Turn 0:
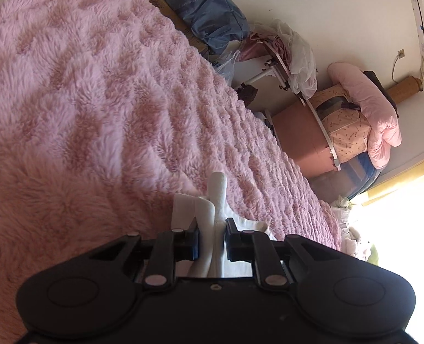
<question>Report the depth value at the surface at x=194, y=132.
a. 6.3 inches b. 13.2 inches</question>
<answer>b.</answer>
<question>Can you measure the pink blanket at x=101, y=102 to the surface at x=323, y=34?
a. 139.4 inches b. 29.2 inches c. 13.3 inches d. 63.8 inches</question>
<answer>d.</answer>
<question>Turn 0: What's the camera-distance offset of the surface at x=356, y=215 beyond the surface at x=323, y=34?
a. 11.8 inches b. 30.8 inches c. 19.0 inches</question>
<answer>a.</answer>
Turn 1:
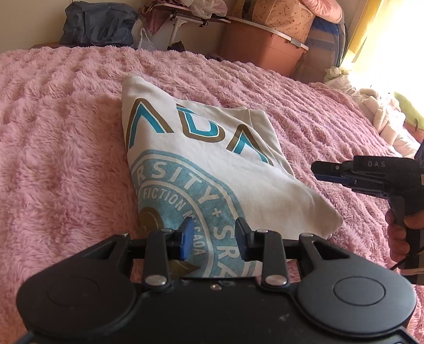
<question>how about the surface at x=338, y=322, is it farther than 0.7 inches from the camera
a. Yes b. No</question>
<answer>a.</answer>
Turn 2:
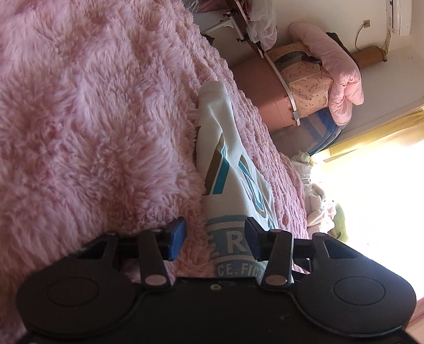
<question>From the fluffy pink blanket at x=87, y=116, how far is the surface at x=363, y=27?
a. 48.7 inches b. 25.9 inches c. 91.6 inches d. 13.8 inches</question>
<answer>c.</answer>
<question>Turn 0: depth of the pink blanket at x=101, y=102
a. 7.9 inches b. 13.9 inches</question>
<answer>a.</answer>
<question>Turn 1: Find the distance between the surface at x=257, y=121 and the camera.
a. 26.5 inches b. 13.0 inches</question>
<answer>b.</answer>
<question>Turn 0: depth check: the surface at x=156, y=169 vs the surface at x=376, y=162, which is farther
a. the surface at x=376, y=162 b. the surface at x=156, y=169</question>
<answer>a.</answer>
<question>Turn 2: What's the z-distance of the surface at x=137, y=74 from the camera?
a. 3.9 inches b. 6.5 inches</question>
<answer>b.</answer>
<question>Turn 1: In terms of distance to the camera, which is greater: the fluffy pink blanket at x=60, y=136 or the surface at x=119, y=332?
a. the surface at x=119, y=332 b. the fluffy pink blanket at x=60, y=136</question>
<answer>b.</answer>
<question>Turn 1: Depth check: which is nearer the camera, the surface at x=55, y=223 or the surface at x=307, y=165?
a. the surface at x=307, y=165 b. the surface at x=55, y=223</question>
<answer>b.</answer>
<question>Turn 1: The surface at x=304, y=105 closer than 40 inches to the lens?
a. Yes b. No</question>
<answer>a.</answer>
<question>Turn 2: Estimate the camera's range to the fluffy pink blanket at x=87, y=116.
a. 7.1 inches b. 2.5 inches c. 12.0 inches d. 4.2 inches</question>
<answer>d.</answer>
